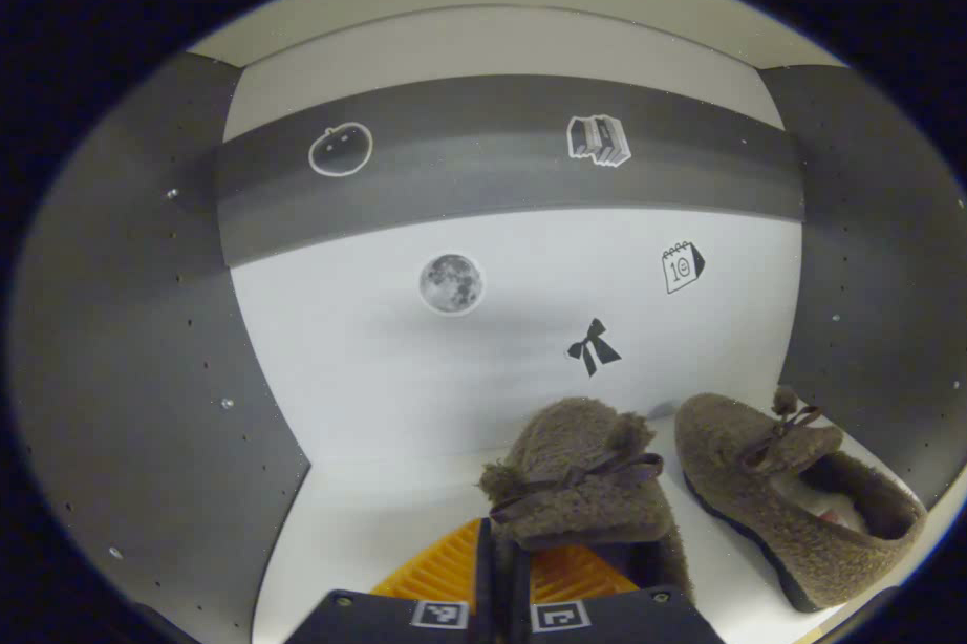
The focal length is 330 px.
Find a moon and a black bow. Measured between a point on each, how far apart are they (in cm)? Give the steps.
Moon: at (451, 283), depth ≈ 21.9 cm
Black bow: at (598, 345), depth ≈ 24.9 cm
Offset in the image plane ≈ 11.8 cm
Depth offset = 24.9 − 21.9 = 3.0 cm
Total distance = √(offset in the image plane² + depth offset²) = √(11.8² + 3.0²) = 12.2 cm
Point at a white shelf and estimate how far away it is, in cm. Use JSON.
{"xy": [360, 515], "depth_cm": 21.3}
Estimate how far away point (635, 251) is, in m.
0.218
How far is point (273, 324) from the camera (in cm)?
21.8
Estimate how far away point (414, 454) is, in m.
0.279
